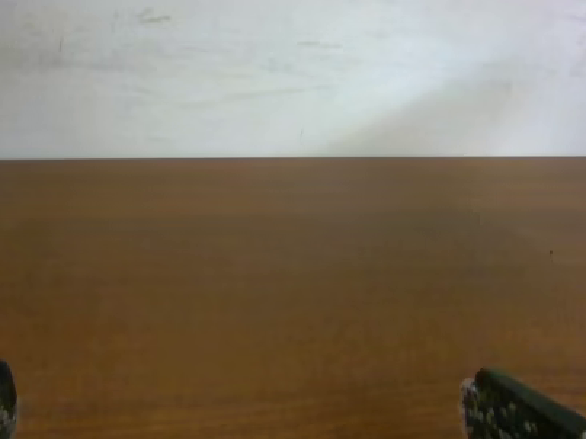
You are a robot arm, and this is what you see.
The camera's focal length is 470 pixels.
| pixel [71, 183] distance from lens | 53 centimetres |
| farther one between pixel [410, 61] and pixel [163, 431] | Pixel [410, 61] |
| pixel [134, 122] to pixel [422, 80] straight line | 37 centimetres |
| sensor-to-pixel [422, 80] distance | 62 centimetres |
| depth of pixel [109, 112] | 57 centimetres |
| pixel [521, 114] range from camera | 66 centimetres |
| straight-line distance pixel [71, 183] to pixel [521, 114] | 59 centimetres |
